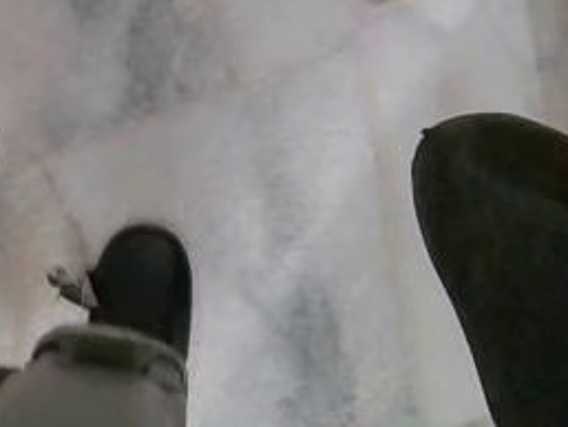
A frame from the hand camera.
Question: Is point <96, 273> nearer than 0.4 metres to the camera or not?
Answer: No

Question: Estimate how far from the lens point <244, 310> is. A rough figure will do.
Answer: 0.66 metres

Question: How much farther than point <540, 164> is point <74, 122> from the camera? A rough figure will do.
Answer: 0.54 metres

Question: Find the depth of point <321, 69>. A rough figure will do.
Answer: 0.65 metres

